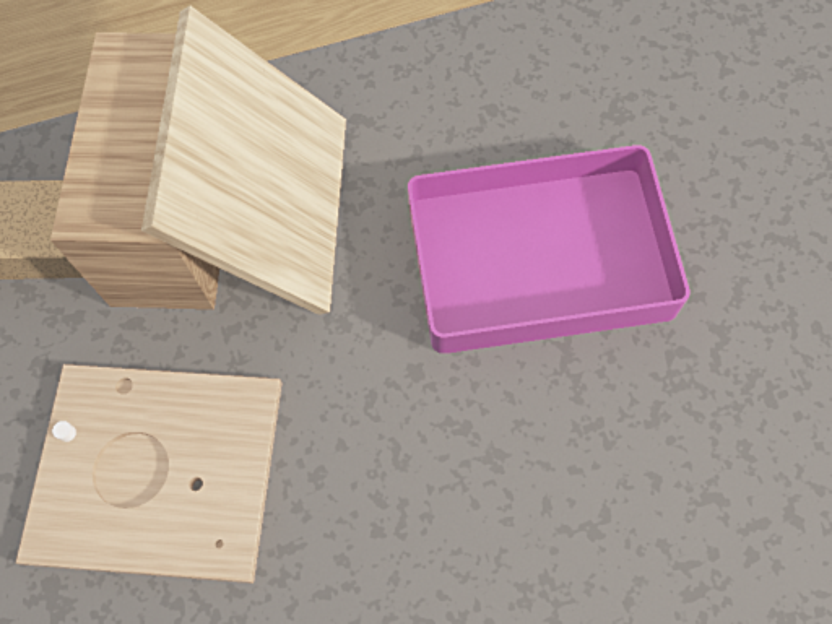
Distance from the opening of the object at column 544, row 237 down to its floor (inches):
1in
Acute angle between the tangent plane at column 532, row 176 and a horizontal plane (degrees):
88°
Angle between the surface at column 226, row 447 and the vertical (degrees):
90°
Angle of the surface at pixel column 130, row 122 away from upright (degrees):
90°
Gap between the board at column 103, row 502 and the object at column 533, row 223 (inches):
3in
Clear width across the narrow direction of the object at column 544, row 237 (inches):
4in
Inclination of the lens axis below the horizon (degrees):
68°
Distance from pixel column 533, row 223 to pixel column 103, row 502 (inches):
11in
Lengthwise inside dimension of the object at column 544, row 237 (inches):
6in
